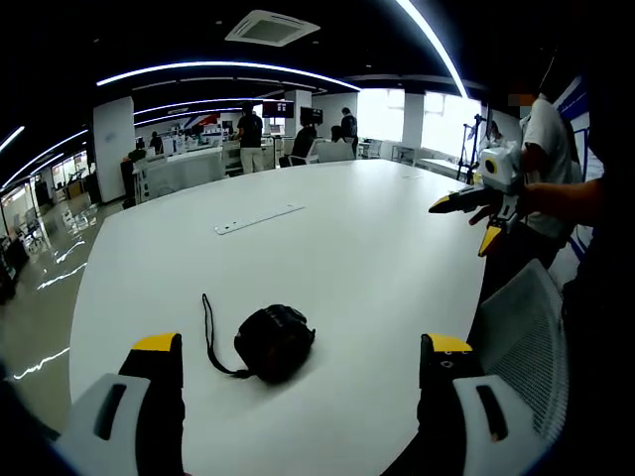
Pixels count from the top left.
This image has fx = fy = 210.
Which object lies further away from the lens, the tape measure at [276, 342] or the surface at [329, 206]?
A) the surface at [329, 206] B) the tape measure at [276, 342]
A
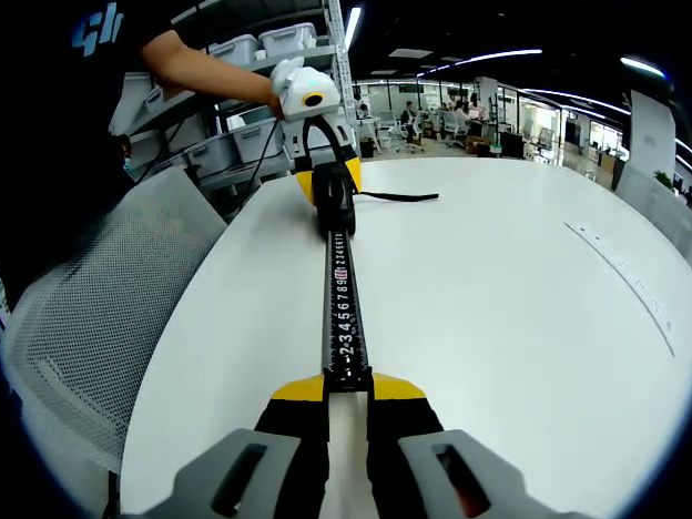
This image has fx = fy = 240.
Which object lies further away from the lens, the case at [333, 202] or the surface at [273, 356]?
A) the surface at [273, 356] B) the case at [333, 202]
B
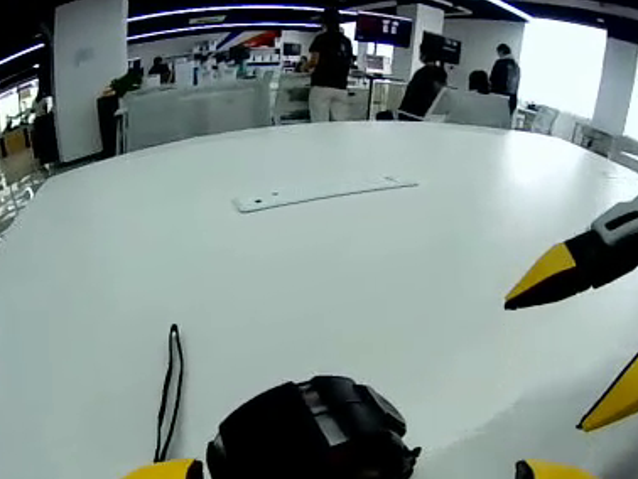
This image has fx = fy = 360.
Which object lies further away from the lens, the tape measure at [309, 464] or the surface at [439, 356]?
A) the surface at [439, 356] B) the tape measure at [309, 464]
A
